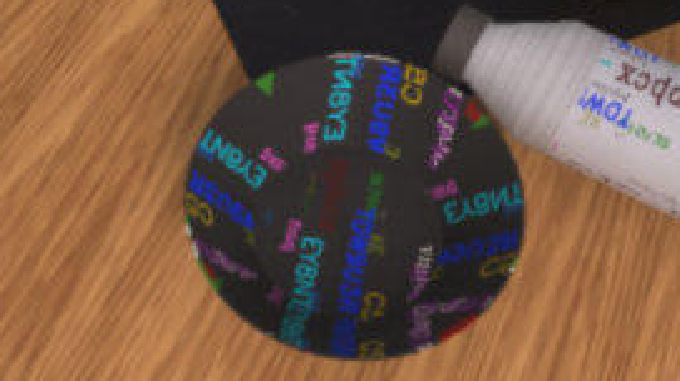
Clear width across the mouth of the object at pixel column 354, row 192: 12.2 cm
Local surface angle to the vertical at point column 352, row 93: 36°
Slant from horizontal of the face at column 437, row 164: 54°
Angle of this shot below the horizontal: 63°
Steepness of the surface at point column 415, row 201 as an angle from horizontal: 0°
